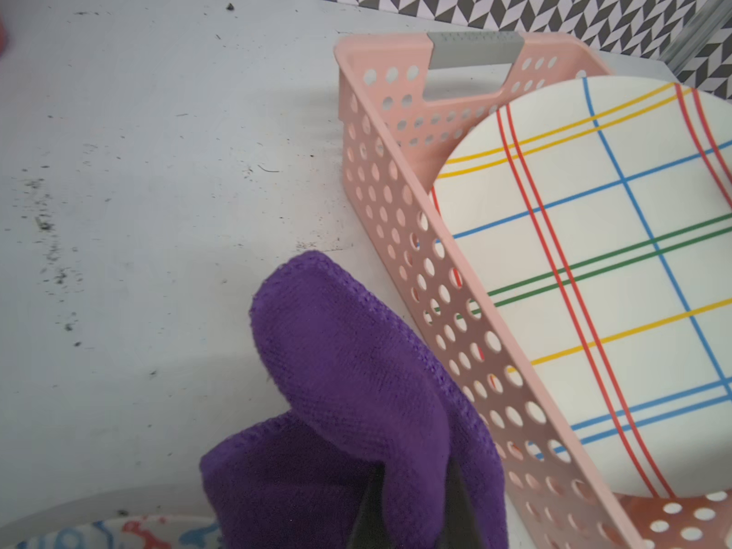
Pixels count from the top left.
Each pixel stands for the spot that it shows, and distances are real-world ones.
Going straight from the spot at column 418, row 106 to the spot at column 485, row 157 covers 5.9 cm.
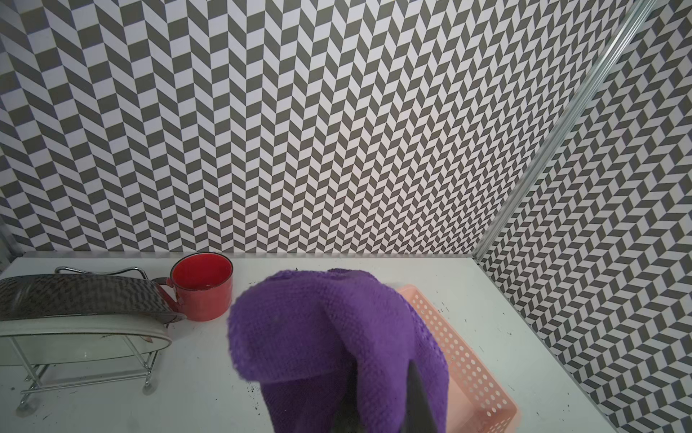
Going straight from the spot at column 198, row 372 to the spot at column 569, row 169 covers 98.1 cm.
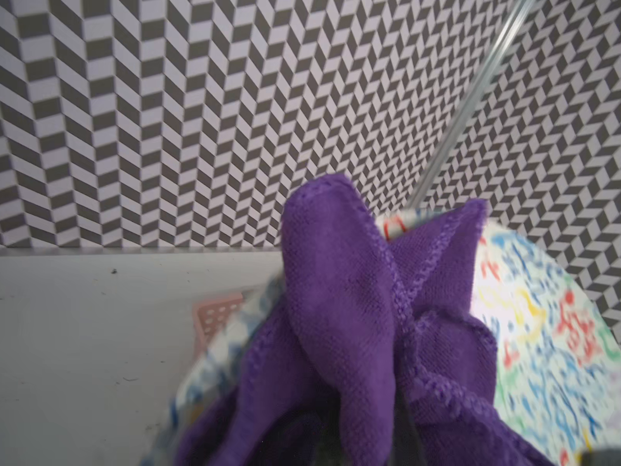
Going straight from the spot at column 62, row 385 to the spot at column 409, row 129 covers 74.5 cm.
